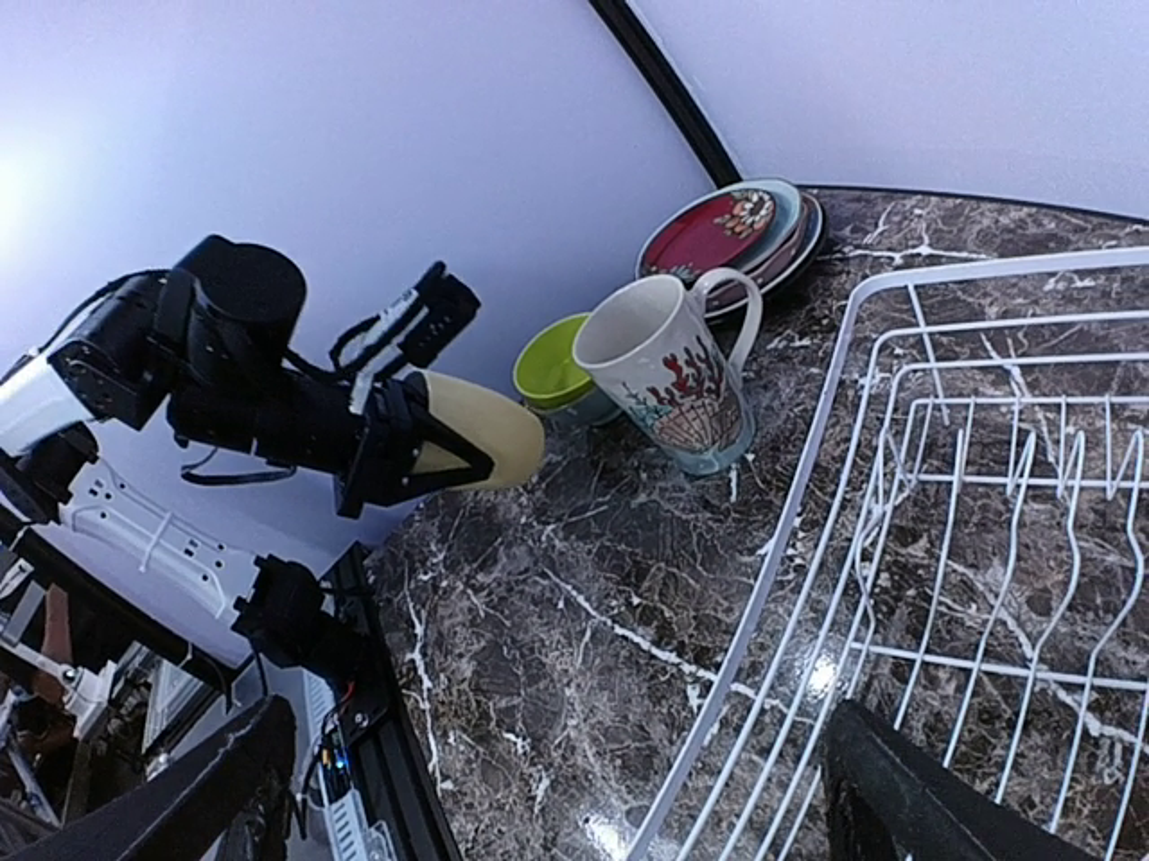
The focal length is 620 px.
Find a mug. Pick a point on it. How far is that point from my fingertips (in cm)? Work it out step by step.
Where the fingertips would meet: at (559, 743), depth ≈ 9.4 cm
Mug: at (649, 350), depth ≈ 38.7 cm
Ahead = object depth - fingertip depth = 38.7 - 9.4 = 29.3 cm
Right of the fingertips ≈ 5.8 cm
Down from the fingertips ≈ -10.4 cm
Straight-line distance = √(ahead² + right² + down²) = √(29.3² + 5.8² + (-10.4)²) = 31.6 cm
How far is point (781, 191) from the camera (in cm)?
56.6
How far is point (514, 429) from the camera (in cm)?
42.0
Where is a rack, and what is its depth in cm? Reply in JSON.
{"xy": [952, 578], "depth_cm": 29.2}
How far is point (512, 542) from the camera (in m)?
0.573
